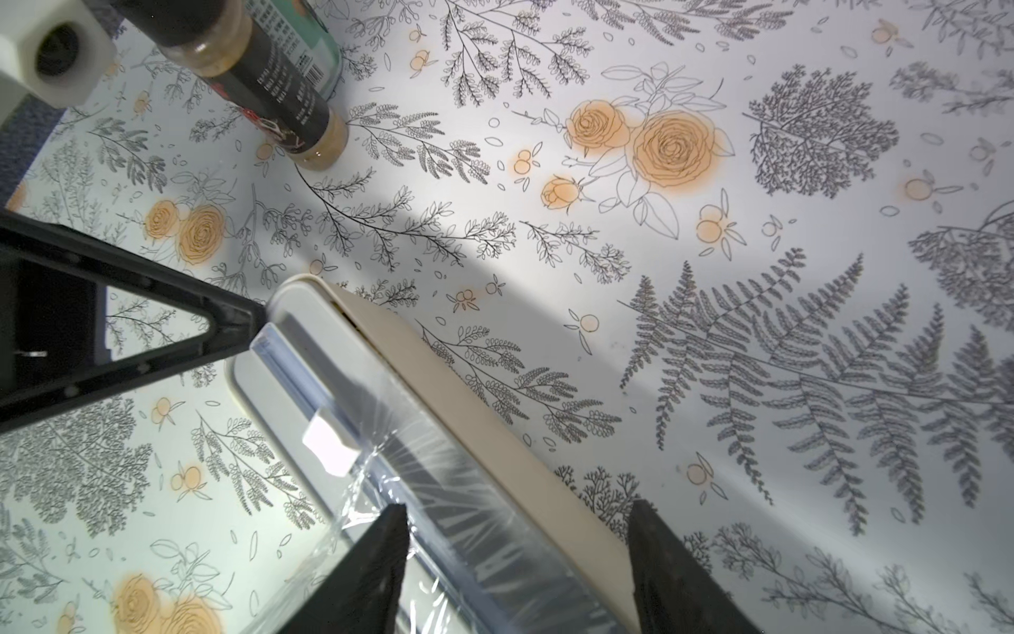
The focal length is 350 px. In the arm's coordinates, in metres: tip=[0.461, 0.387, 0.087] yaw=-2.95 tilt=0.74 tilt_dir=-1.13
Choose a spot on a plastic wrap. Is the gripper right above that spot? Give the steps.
Plastic wrap: pixel (438, 495)
Where the gripper would land: (516, 519)
Offset right in the image ~ -0.024 m
Offset up in the image ~ 0.005 m
Image right, in the arm's axes = (cos(yaw), sin(yaw)) = (cos(-2.95), sin(-2.95)) = (-0.982, -0.190)
Image up, in the arm's axes = (-sin(yaw), cos(yaw)) = (0.190, -0.982)
Move = offset right * image right + offset up * image up = -0.024 * (-0.982, -0.190) + 0.005 * (0.190, -0.982) = (0.025, 0.000) m
New position = tip + move = (0.461, 0.387) + (0.025, 0.000) = (0.486, 0.387) m
Distance to move = sqrt(0.025**2 + 0.000**2) = 0.025 m
Lined up (within 0.02 m)? 0.025 >= 0.02, so no
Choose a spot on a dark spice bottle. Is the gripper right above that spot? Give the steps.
Dark spice bottle: pixel (264, 71)
Where the gripper would land: (516, 519)
Offset right in the image ~ -0.125 m
Offset up in the image ~ 0.172 m
Image right, in the arm's axes = (cos(yaw), sin(yaw)) = (cos(-2.95), sin(-2.95)) = (-0.982, -0.190)
Image up, in the arm's axes = (-sin(yaw), cos(yaw)) = (0.190, -0.982)
Move = offset right * image right + offset up * image up = -0.125 * (-0.982, -0.190) + 0.172 * (0.190, -0.982) = (0.155, -0.145) m
New position = tip + move = (0.461, 0.387) + (0.155, -0.145) = (0.616, 0.242) m
Distance to move = sqrt(0.155**2 + (-0.145)**2) = 0.212 m
Lined up (within 0.02 m)? 0.212 >= 0.02, so no
